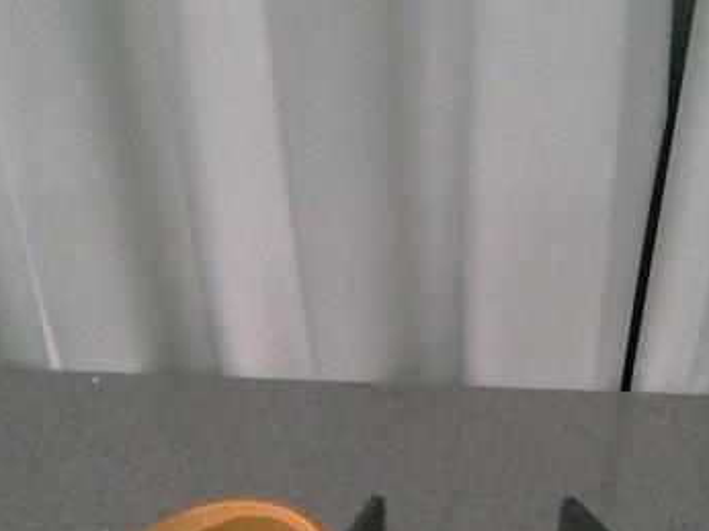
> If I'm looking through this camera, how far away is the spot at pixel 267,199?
Somewhere near 568 millimeters.
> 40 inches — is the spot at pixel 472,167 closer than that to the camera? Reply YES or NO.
YES
